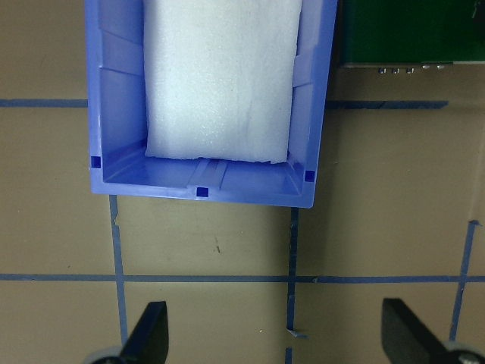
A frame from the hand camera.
I need to line up with the foam at (220, 56). How far sideways (m)? Answer: left by 0.041 m
Along the direction of approach, how far does the foam at (220, 56) lie ahead of the tips (m)? Answer: approximately 0.239 m
In the eye-in-hand camera, how far vertically is the foam at (220, 56) from the gripper's approach line (m)? Answer: up by 0.168 m
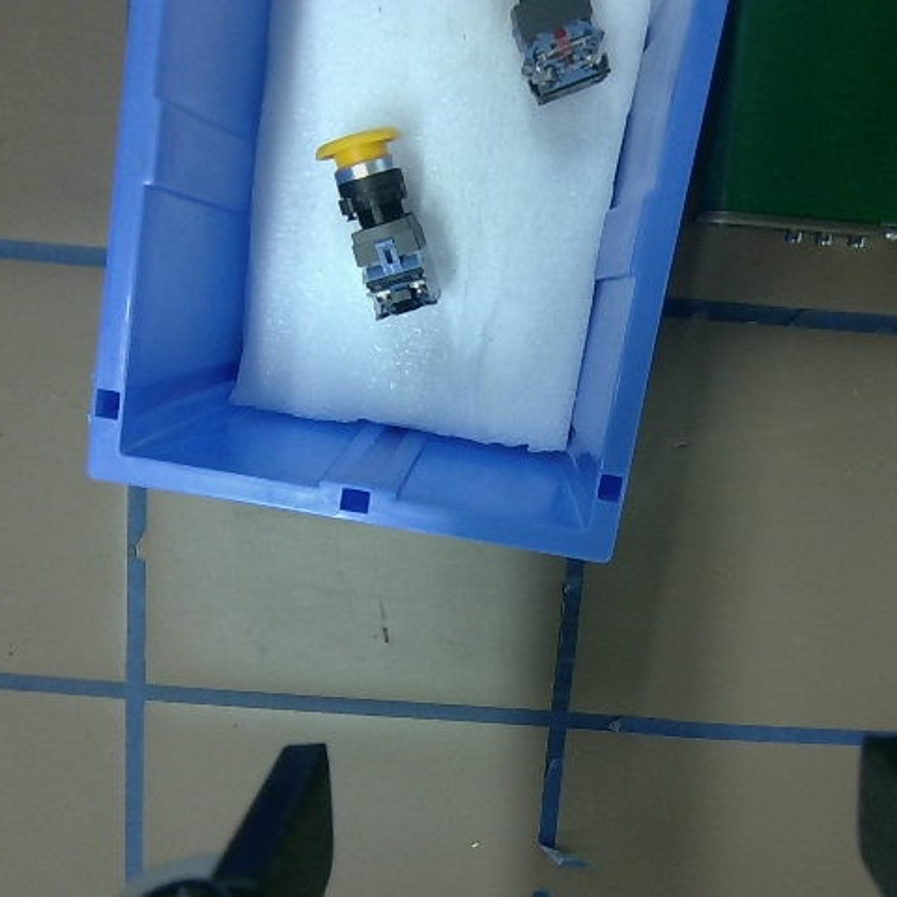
I need to line up with the foam at (509, 176). How far sideways (m)? Answer: left by 0.020 m
Along the direction of approach, how far does the foam at (509, 176) lie ahead of the tips (m)? Answer: approximately 0.261 m
In the eye-in-hand camera, how far vertically is the foam at (509, 176) from the gripper's approach line (m)? Answer: up by 0.157 m
